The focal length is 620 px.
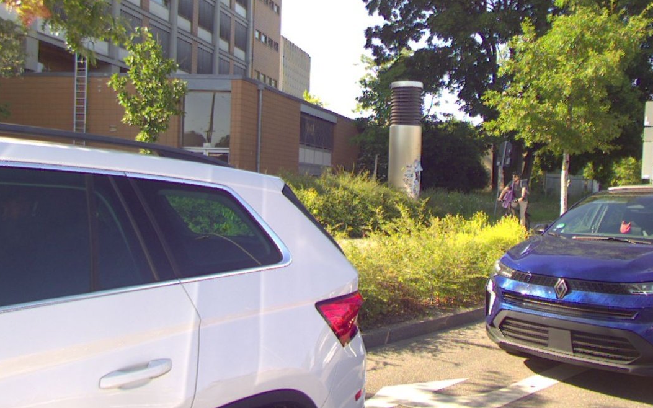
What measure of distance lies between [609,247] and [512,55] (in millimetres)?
7151

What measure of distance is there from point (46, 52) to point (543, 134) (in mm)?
26748

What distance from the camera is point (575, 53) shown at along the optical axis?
1147 centimetres

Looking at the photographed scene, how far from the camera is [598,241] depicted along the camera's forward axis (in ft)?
17.5

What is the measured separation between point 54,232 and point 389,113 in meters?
20.5

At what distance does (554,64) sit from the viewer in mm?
11287

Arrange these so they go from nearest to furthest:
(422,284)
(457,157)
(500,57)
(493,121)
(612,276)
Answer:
(612,276), (422,284), (500,57), (493,121), (457,157)

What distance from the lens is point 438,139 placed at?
40.8 meters

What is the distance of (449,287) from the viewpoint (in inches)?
308

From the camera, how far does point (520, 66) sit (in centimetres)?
1154

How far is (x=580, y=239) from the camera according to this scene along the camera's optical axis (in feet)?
18.0

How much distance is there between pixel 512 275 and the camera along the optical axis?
531cm

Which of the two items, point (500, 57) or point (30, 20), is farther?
point (500, 57)

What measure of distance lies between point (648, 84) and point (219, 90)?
2300cm

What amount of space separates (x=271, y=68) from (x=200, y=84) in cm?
3747

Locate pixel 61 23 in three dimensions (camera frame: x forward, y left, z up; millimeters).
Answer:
(4433, 1983, 1304)

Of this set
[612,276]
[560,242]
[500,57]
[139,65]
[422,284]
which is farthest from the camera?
[139,65]

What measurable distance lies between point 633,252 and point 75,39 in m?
4.51

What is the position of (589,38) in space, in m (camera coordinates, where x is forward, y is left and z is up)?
(11.43, -4.69, 2.87)

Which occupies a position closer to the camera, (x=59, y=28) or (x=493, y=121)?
(x=59, y=28)

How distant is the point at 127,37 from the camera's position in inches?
188

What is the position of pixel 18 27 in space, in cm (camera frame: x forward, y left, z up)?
(458, 239, 132)

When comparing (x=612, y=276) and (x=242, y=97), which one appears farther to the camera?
(x=242, y=97)
